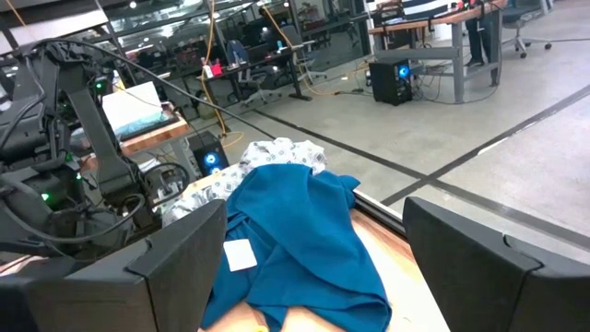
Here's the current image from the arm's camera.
Input: from the fingertips, is the blue cloth @ x=314, y=272 under 81 cm away
A: Yes
B: No
Output: A
